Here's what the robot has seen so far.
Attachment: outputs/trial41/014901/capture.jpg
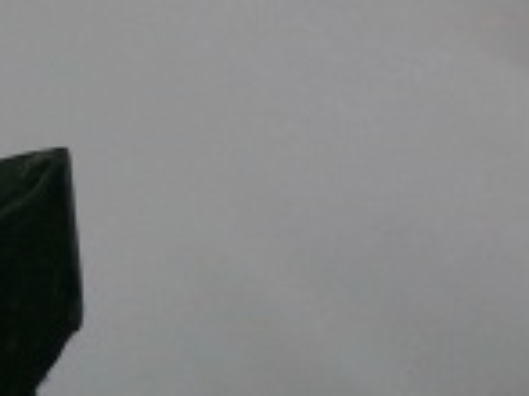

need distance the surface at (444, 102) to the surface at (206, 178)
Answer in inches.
3.1 inches

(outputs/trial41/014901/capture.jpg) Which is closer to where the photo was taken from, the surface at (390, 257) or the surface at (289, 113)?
the surface at (390, 257)

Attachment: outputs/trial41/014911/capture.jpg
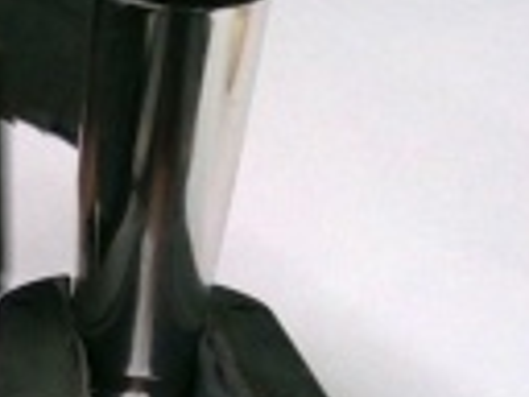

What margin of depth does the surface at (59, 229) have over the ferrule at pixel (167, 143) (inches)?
10.5 inches

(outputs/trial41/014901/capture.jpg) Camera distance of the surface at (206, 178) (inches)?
9.4 inches

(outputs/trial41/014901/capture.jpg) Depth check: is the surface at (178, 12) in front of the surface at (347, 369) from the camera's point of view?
nope

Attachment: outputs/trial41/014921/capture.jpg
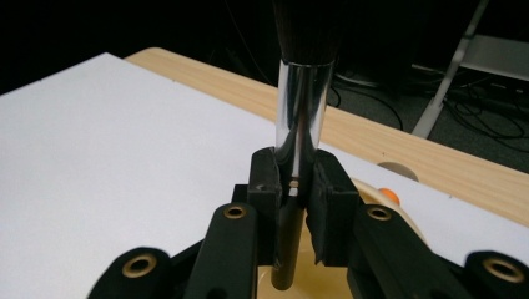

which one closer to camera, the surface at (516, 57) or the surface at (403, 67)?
the surface at (516, 57)

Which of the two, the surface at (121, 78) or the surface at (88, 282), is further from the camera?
the surface at (121, 78)

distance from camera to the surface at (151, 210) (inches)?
10.1 inches

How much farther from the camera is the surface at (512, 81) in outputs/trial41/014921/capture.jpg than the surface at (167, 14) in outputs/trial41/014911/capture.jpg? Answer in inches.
53.4 inches

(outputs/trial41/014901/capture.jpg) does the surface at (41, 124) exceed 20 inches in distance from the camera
nope

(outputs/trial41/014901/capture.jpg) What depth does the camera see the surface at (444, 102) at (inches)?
9.6 inches

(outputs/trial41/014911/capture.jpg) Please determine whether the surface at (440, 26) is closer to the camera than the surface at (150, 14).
nope

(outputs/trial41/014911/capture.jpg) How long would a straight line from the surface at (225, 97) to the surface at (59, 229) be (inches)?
10.9 inches

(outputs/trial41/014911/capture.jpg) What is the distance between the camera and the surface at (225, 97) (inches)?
2.8 inches

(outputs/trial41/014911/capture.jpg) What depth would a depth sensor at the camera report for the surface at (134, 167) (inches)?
2.8 inches

